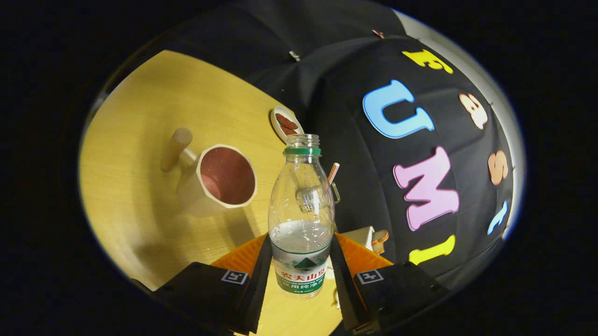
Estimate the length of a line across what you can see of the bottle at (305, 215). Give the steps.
True size: about 5.2 cm
Opposite edges: (268, 214), (333, 217)
Apparent size = sqrt((333 - 268)^2 + (217 - 214)^2) = 65 px
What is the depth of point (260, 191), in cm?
32.5
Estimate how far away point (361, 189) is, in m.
0.646
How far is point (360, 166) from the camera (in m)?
0.651
